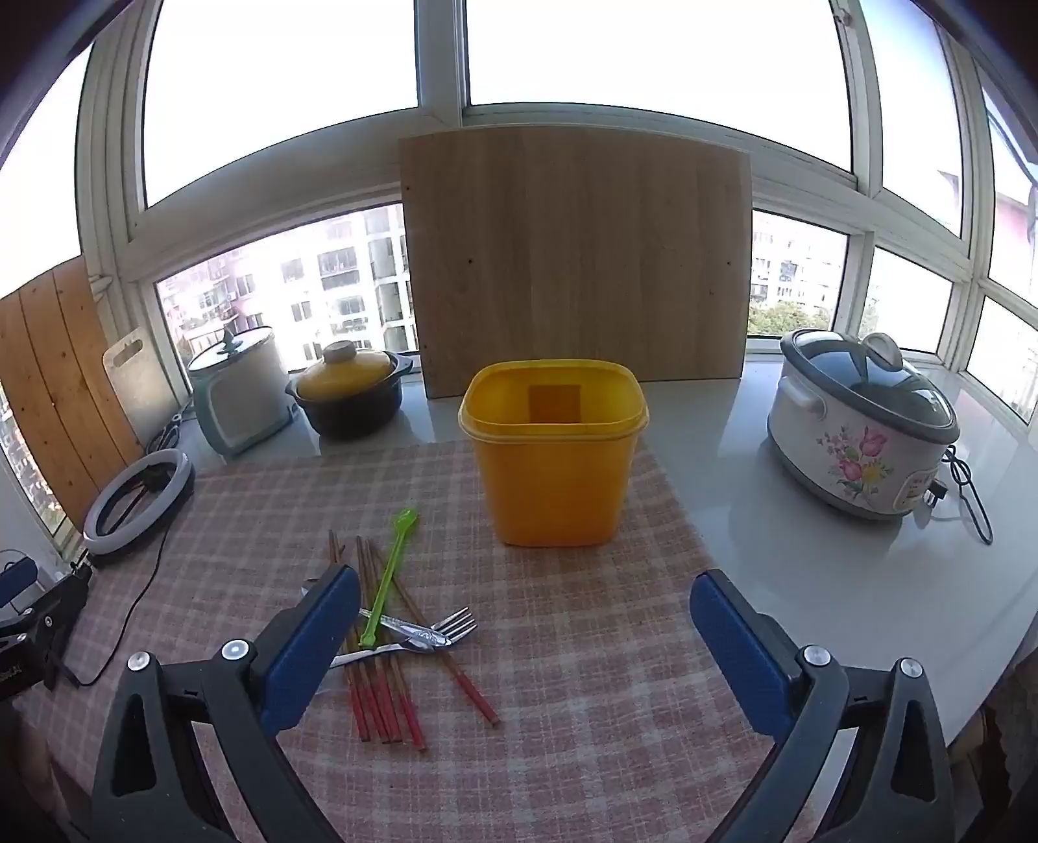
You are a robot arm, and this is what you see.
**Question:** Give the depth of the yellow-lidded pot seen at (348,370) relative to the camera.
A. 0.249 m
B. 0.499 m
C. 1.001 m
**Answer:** B. 0.499 m

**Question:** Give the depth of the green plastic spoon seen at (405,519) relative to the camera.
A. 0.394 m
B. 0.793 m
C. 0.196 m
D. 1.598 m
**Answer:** A. 0.394 m

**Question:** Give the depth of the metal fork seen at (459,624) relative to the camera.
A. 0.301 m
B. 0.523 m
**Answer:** A. 0.301 m

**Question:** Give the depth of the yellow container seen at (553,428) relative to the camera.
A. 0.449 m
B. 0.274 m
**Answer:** B. 0.274 m

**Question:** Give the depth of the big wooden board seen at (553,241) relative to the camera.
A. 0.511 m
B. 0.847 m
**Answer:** A. 0.511 m

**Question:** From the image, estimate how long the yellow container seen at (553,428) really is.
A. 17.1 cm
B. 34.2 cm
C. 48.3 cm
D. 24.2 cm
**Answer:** A. 17.1 cm

